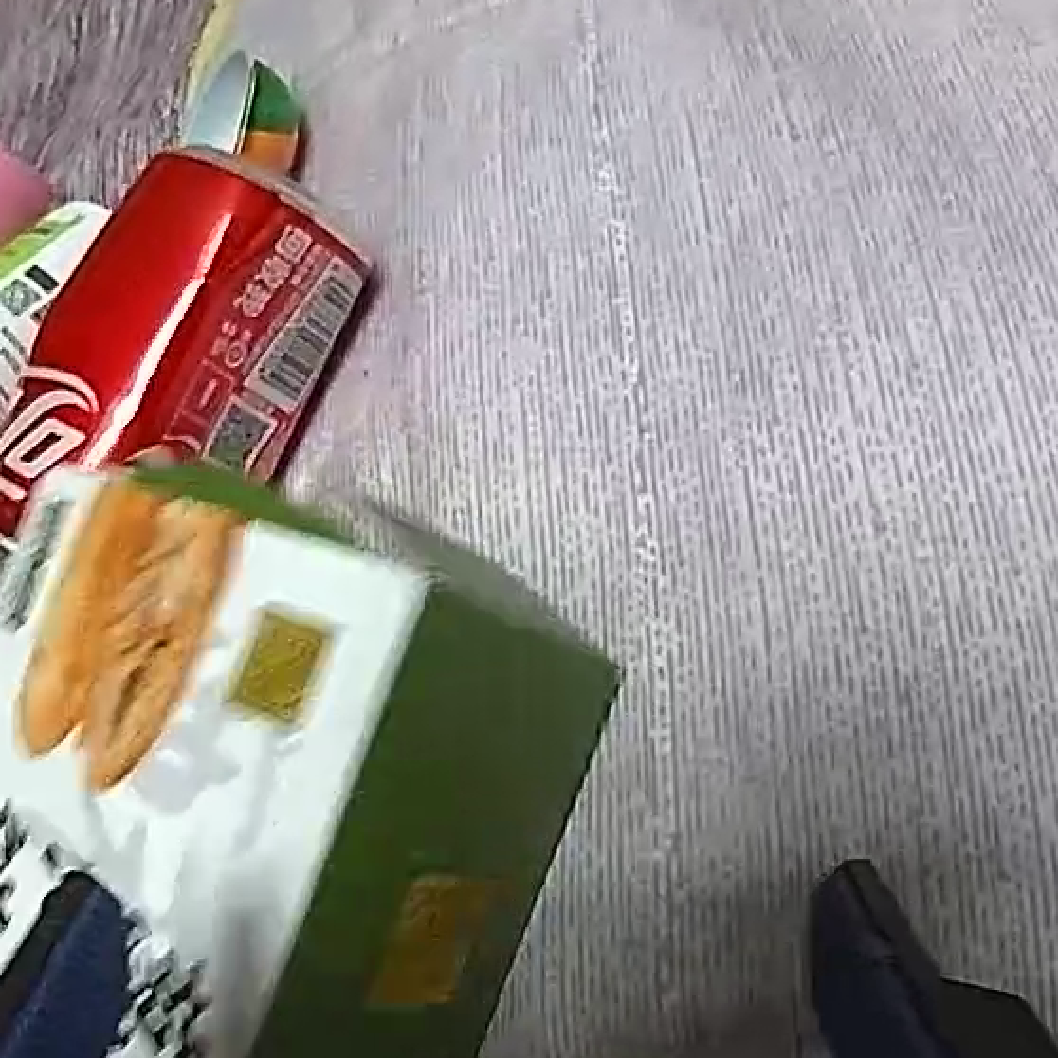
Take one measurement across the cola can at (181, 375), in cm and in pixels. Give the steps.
Real size ≈ 6.1 cm
Opposite edges: (46, 311), (300, 431)
Size in pixels = √((300 - 46)² + (431 - 311)²) = 281 px
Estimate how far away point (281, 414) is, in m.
0.246
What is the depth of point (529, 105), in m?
0.258
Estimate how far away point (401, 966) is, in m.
0.162
